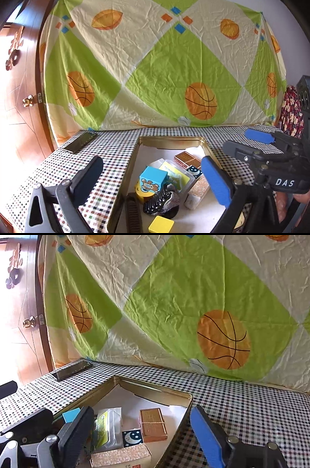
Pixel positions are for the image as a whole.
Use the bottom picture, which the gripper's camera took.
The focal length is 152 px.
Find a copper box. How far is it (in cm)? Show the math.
Location: (153, 424)
Edges: (140, 426), (165, 423)
Span in the image = sqrt((165 - 140)^2 + (426 - 423)^2) = 25 px
Actual span: about 4.3 cm
Depth = focal length * actual span / span in the image = 152 * 4.3 / 25 = 26.1 cm
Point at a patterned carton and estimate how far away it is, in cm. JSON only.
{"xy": [121, 460], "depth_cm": 15.8}
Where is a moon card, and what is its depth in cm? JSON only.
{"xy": [132, 438], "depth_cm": 20.7}
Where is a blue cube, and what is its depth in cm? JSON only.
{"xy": [71, 414], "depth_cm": 21.1}
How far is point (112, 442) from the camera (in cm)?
18.7
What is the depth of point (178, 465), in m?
0.190
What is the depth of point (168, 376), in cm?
45.8
